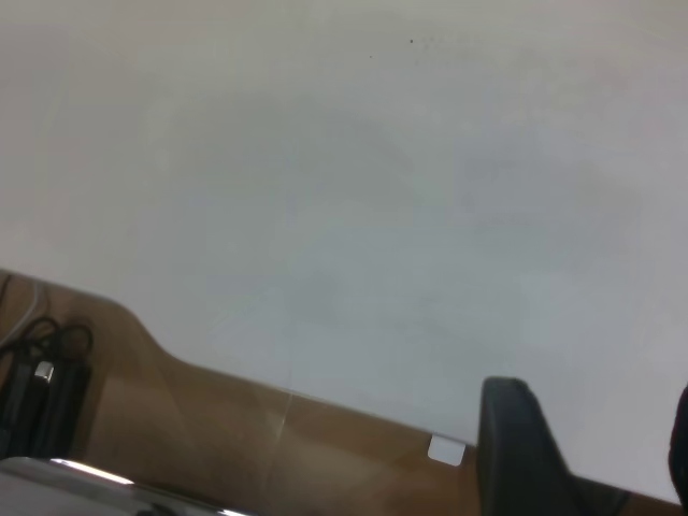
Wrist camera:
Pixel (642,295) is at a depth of 412 millimeters.
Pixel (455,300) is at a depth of 413 millimeters.
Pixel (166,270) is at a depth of 422 millimeters.
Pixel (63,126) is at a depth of 452 millimeters.
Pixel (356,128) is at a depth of 447 millimeters.
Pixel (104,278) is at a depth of 421 millimeters.
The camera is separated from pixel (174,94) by 457 millimeters.
